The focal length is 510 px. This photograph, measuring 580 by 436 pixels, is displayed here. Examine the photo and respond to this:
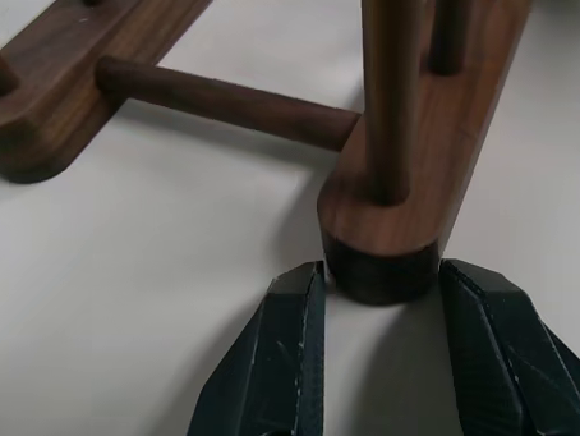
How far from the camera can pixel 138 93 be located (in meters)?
0.125

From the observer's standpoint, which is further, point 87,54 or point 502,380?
point 87,54

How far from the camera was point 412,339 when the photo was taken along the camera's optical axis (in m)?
0.094

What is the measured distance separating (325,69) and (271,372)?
101mm

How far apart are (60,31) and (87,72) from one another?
0.054ft

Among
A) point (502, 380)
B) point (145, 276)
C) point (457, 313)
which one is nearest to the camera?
point (502, 380)

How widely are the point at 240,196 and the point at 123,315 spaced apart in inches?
1.41

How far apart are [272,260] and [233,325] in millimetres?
16

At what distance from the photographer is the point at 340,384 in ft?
0.301

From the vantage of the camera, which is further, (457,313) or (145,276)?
(145,276)

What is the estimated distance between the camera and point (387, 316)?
96 mm

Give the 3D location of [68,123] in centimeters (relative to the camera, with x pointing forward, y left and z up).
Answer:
(12.7, 5.3, 2.3)

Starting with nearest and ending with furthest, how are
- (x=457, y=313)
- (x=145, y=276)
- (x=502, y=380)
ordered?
(x=502, y=380), (x=457, y=313), (x=145, y=276)

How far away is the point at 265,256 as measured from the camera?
10.9cm

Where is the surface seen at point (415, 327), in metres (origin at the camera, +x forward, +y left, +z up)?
(0.095, -0.024, -0.021)

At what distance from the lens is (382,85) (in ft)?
0.232

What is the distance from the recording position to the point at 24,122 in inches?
4.60

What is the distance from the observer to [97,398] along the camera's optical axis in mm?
95

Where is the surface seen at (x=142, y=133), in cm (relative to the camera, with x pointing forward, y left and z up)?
(13.4, 3.8, 2.2)

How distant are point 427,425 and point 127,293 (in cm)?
6.6

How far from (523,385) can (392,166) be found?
0.040 meters

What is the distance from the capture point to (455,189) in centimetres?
8.9

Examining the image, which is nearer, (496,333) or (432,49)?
(496,333)
